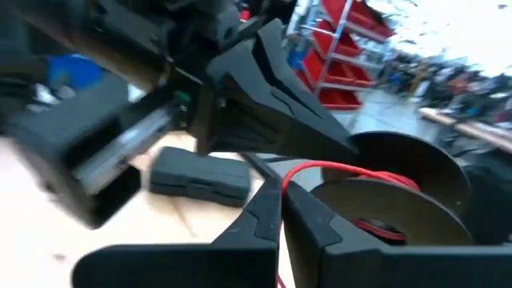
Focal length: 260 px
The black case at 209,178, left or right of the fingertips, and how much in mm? left 83 millimetres
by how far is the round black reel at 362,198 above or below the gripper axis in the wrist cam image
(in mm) down 4 millimetres
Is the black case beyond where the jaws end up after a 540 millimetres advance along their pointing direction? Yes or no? no
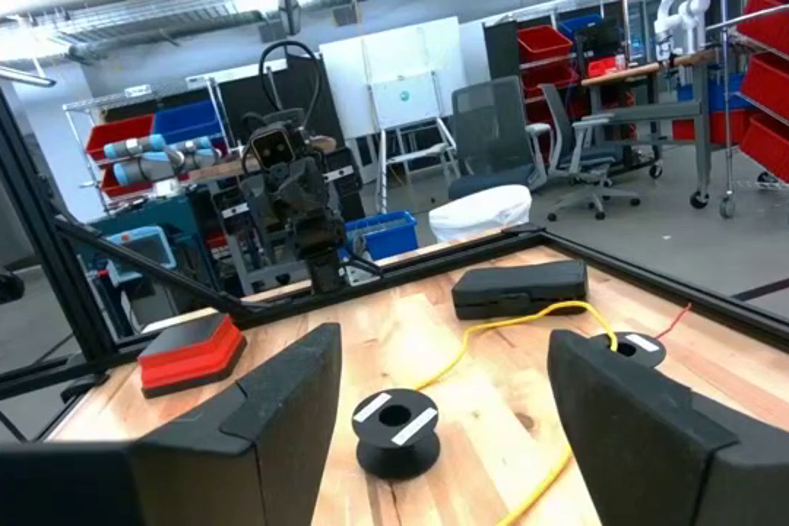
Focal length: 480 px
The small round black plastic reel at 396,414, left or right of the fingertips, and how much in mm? left 18 millimetres
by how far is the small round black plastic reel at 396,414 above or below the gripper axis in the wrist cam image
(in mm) down 189 millimetres
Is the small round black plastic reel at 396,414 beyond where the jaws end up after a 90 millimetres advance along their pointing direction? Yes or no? yes
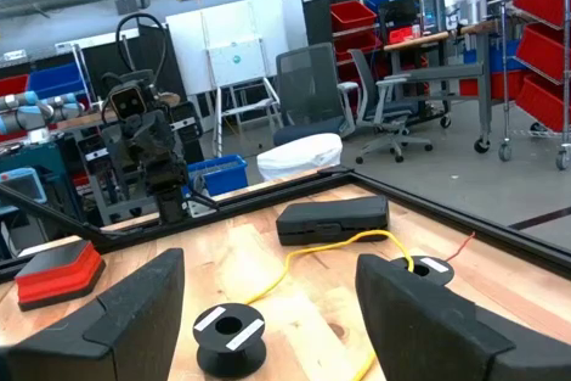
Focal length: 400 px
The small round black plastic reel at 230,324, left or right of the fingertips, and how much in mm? left 18 millimetres
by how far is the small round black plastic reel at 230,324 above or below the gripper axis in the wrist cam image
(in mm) down 189 millimetres
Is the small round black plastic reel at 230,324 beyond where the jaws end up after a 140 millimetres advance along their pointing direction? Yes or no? yes
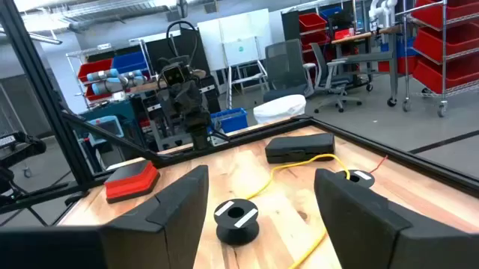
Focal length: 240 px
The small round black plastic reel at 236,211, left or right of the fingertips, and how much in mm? left 18 millimetres
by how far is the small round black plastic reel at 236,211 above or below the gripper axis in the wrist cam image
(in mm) down 189 millimetres
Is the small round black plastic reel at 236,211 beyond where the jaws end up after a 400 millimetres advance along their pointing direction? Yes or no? no
